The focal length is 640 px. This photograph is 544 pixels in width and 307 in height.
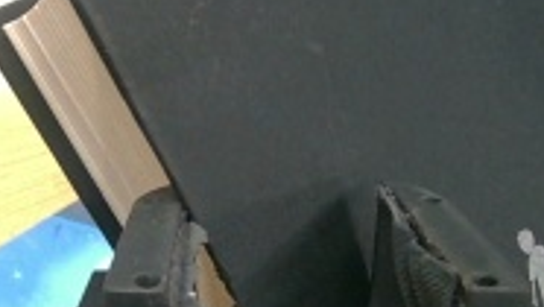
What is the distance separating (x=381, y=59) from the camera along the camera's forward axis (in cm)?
13.3

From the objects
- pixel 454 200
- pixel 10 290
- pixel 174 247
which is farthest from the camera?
pixel 10 290

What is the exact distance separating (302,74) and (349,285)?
4.2 cm

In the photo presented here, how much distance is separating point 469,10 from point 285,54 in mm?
50

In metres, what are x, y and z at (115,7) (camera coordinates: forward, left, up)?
(0.107, 0.026, 0.024)

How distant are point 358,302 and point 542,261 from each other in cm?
5.2

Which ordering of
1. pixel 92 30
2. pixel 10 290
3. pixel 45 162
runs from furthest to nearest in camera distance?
pixel 45 162 > pixel 10 290 > pixel 92 30

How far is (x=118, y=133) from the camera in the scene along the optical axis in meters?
0.115

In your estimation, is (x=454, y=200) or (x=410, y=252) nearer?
(x=410, y=252)

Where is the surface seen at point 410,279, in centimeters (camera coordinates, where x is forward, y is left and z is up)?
(8.7, -1.9, -1.7)

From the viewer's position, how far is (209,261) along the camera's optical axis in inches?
4.58

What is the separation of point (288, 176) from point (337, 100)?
1.9cm

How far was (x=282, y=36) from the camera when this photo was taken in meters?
0.122

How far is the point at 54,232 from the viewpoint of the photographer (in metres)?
0.219

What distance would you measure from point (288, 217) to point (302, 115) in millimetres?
20

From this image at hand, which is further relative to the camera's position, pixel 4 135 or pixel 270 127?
pixel 4 135

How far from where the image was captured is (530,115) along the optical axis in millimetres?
153

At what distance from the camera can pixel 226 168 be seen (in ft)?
0.373

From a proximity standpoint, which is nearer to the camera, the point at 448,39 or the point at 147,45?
the point at 147,45

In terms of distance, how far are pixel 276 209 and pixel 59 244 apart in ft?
0.413

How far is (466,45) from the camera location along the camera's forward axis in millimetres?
145

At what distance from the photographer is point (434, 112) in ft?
0.456

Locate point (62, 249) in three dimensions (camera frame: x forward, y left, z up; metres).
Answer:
(0.216, 0.073, -0.034)
